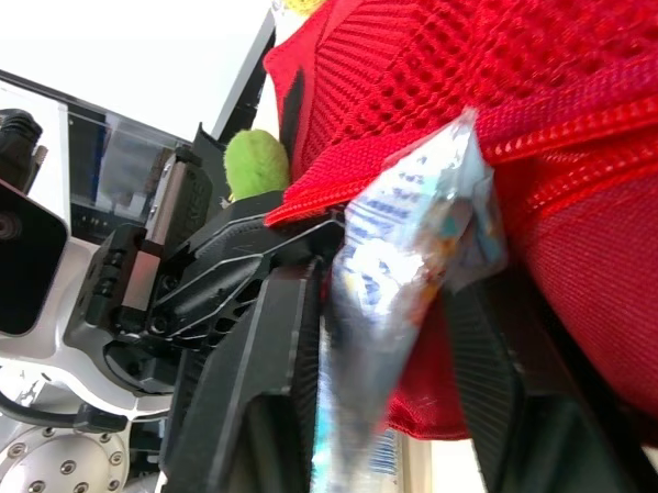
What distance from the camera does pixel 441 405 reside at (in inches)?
3.53

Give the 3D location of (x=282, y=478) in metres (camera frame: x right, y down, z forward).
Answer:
(-0.007, 0.034, 0.063)

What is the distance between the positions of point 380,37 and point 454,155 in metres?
0.074

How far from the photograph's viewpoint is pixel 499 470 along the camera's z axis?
0.063 meters

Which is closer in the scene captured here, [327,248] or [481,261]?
[481,261]

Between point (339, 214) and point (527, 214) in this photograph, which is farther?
point (339, 214)

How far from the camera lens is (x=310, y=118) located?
0.503 feet

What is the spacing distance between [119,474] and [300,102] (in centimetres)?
19.2

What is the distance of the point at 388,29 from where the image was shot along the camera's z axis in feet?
0.388

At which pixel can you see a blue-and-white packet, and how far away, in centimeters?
(421, 234), 6.6 centimeters

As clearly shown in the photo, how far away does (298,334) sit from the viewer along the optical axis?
0.064 metres

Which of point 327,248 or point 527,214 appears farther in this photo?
point 327,248

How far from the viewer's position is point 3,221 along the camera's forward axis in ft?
0.414

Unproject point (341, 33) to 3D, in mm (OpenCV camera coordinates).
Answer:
(4, -77, 155)

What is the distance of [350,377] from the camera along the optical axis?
0.266ft

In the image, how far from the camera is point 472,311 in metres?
0.067

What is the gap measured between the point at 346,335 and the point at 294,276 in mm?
14
